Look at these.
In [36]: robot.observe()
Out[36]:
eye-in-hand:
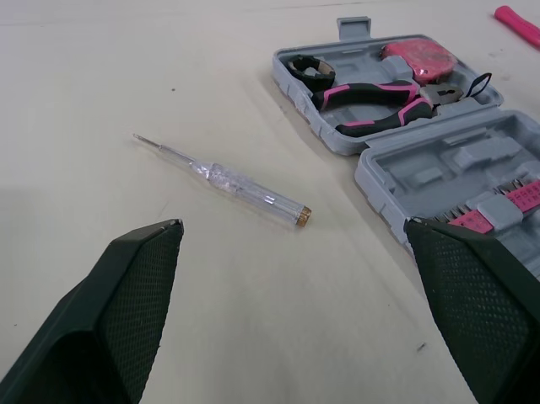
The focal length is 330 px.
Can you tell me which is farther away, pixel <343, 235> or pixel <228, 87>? Pixel <228, 87> is further away.
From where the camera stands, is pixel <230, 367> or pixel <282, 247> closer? Pixel <230, 367>.
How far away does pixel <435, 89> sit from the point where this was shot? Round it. 30 centimeters, roughly.
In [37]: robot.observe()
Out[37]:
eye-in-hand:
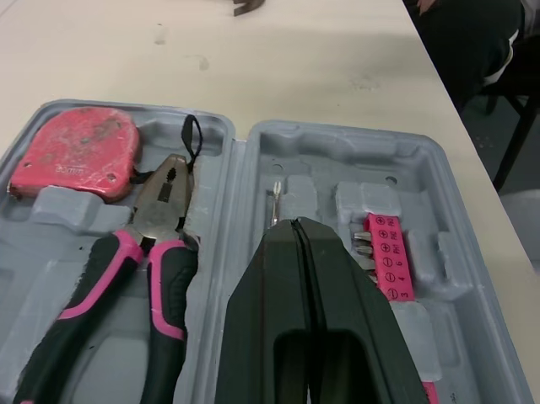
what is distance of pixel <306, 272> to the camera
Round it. It's about 7 centimeters away.
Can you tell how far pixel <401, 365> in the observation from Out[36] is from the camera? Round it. Approximately 17 centimeters.
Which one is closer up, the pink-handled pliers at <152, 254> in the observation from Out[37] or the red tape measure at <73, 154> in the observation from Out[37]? the pink-handled pliers
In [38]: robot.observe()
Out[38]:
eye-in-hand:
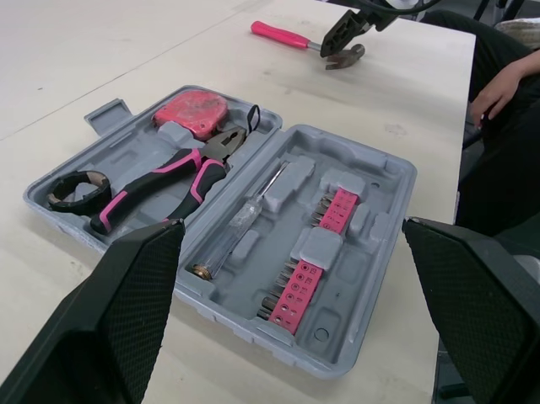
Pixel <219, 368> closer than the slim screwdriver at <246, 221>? Yep.
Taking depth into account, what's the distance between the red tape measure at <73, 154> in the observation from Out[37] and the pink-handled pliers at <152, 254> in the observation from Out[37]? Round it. About 8 centimeters apart.
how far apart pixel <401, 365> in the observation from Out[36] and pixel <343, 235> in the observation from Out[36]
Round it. It comes to 8 centimeters.
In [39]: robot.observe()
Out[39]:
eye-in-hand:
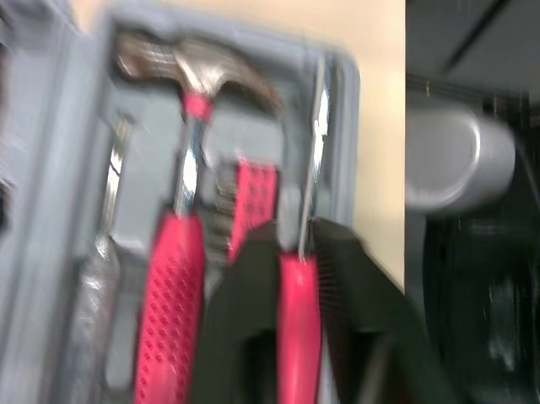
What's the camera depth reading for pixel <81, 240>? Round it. That's 13 centimeters.
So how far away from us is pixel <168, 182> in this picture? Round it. It's roughly 14 centimeters from the lens.
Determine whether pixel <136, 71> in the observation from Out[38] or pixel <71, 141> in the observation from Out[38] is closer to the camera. Pixel <71, 141> in the observation from Out[38] is nearer.
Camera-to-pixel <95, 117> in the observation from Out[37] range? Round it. 19 centimeters or so.
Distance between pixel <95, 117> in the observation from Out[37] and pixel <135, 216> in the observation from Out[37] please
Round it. That's roughly 7 centimeters.
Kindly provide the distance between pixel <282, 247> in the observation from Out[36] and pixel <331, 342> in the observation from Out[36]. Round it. Looks like 6 centimeters.
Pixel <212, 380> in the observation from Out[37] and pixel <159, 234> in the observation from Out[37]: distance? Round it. I get 7 centimeters.
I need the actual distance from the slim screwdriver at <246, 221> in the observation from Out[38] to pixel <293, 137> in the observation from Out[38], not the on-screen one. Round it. Estimated: 11 centimeters.
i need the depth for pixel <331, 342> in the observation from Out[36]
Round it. 17 centimeters from the camera.
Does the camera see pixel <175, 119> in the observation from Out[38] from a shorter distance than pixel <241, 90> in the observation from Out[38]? Yep.
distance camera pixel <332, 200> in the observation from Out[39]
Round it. Somewhere near 15 centimeters.
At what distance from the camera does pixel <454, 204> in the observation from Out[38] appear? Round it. It's roughly 29 centimeters from the lens.
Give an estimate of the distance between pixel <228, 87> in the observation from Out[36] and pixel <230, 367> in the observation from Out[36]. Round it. Looks like 21 centimeters.
